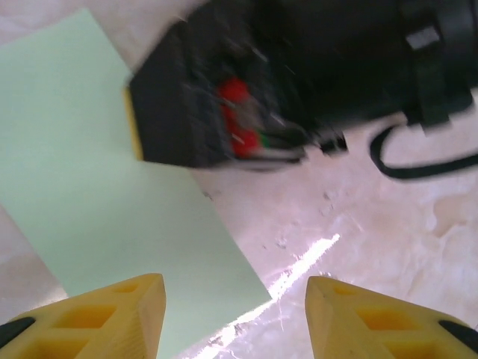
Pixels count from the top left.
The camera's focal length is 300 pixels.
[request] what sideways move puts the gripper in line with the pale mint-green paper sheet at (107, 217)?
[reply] left by 7 cm
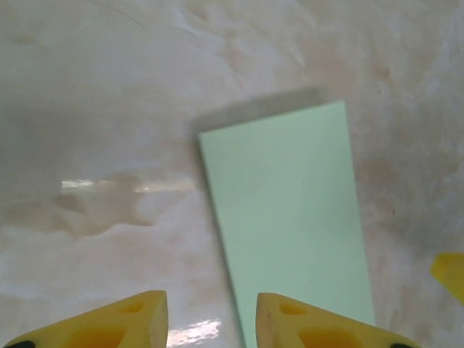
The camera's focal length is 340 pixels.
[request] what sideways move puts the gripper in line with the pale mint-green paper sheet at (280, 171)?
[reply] right by 4 cm
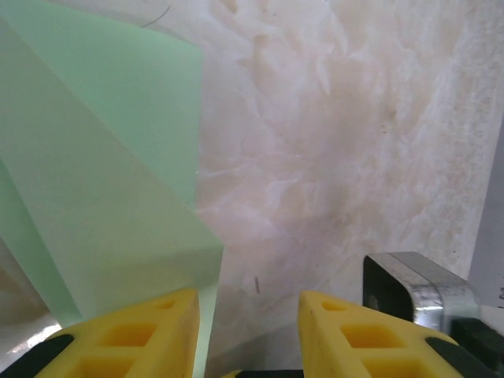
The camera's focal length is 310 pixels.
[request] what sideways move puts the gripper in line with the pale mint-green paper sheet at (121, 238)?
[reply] left by 3 cm
